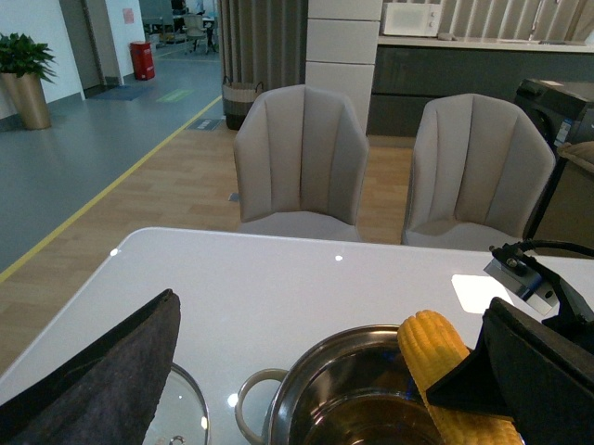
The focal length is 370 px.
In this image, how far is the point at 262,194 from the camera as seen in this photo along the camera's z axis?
4.733ft

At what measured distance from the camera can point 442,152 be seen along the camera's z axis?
4.131 ft

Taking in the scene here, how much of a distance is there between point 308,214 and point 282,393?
1.174m

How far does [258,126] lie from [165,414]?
1037 mm

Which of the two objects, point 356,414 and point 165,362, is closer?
point 165,362

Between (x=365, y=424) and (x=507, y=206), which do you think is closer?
(x=365, y=424)

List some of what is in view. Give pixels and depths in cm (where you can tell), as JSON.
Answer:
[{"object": "held corn", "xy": [445, 370]}, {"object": "pot", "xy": [353, 389], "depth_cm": 38.8}]

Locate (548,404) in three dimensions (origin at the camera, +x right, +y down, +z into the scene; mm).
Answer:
(53, 37, 77)

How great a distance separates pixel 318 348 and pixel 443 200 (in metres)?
1.140

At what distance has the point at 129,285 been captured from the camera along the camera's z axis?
0.668 metres

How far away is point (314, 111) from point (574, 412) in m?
1.288

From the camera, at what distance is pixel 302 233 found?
1.368 meters

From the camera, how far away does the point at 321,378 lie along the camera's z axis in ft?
1.192

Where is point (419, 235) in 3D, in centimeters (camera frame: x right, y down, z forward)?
(45.6, 3.0, 137.4)

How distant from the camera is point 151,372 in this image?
8.5 cm

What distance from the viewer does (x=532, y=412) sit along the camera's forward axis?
0.081 meters

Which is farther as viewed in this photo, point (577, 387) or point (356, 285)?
point (356, 285)

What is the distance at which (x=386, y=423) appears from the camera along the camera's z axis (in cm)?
39.5
